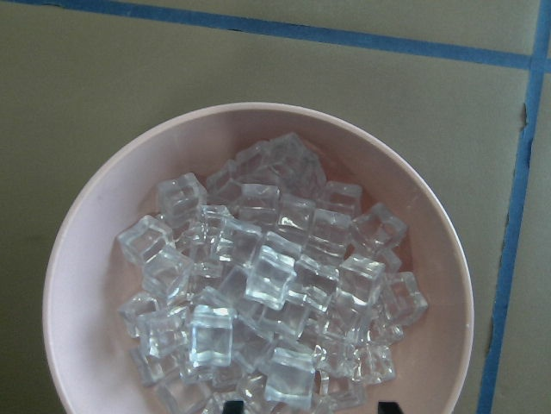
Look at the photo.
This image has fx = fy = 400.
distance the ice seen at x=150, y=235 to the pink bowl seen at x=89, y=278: 4.0cm
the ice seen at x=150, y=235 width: 2.9cm
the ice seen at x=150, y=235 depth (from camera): 23.6cm
